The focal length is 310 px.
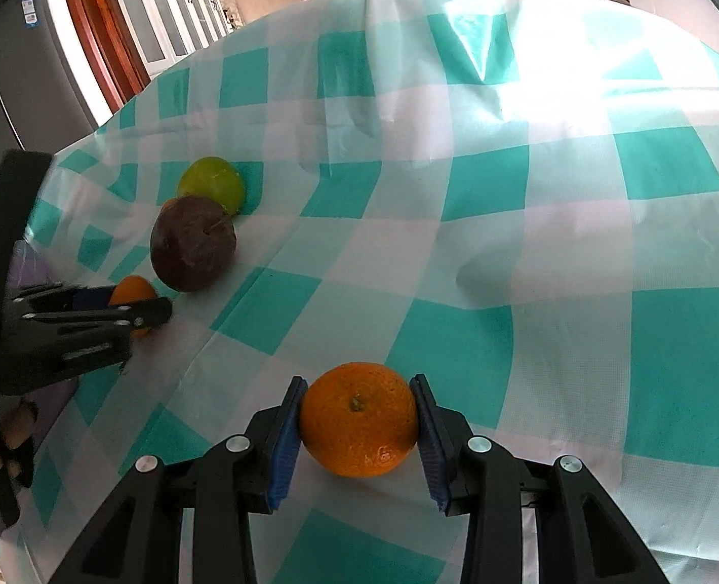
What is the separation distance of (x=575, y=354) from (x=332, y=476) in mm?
103

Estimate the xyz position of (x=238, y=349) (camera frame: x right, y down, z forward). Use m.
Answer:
(-0.067, 0.031, 0.160)

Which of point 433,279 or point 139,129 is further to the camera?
point 139,129

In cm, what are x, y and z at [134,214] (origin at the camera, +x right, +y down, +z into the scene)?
(-29.4, -10.7, 32.4)

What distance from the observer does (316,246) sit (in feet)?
0.667

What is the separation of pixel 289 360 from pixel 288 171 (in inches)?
6.94

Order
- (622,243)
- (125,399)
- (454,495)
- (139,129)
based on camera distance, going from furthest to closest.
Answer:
(139,129), (125,399), (622,243), (454,495)

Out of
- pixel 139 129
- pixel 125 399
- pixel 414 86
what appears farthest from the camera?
pixel 139 129

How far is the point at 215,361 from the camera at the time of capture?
15.8cm

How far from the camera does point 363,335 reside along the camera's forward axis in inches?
5.86

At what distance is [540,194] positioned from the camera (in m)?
0.138

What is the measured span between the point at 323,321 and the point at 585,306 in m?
0.122

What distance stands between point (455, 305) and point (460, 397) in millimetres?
46

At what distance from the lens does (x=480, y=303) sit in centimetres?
13.8

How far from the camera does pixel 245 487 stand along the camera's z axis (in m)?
0.061

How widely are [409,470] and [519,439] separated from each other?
4.4 cm

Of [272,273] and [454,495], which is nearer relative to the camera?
[454,495]

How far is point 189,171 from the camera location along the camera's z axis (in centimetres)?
23.1

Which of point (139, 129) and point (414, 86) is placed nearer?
point (414, 86)

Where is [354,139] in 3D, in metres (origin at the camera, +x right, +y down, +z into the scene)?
(-0.004, -0.118, 0.221)

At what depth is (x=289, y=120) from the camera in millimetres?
229

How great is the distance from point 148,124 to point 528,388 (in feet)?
1.433

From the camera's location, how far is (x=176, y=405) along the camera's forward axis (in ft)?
0.467
